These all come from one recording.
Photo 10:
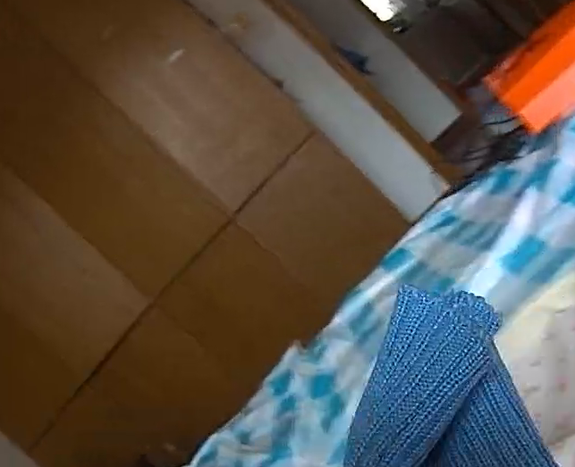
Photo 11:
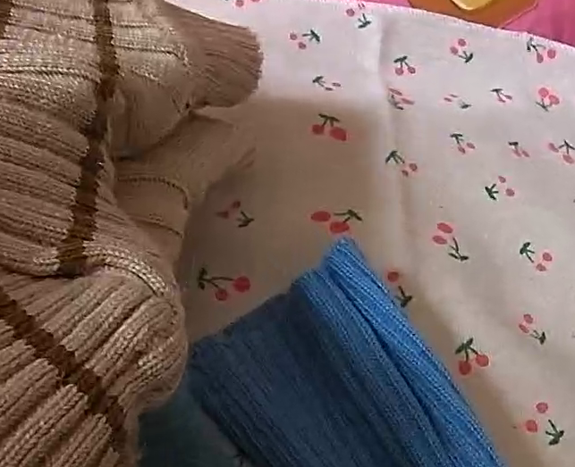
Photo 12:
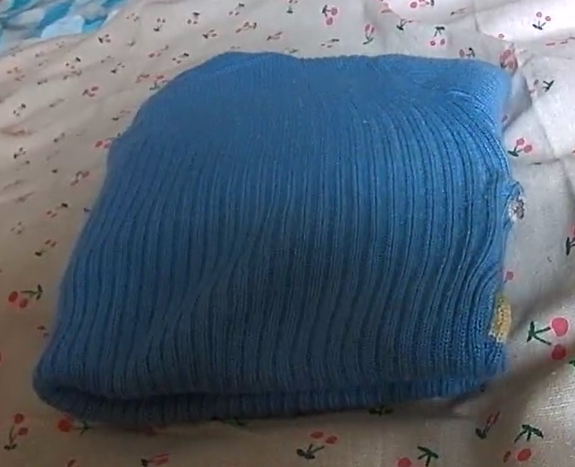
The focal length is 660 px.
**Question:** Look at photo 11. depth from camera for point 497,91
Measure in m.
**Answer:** 0.31 meters

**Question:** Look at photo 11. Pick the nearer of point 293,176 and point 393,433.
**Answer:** point 393,433

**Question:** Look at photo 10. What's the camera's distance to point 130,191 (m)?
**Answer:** 2.33 meters

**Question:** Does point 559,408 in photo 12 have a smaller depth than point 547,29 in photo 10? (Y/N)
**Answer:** Y

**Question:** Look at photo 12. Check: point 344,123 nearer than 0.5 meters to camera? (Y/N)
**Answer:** Y

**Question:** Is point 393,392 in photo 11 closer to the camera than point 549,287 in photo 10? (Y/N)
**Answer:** Y

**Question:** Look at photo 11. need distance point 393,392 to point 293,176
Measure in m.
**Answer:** 0.10 meters

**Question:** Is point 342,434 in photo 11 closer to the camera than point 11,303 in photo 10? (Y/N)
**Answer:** Y

